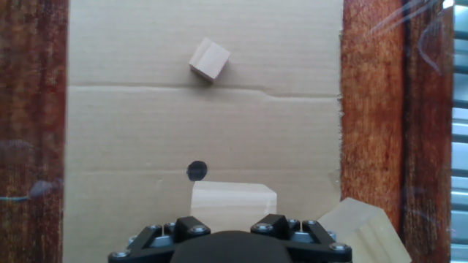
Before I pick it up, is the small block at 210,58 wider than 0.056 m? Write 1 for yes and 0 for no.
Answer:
0
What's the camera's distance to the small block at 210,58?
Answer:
320 mm from the camera.
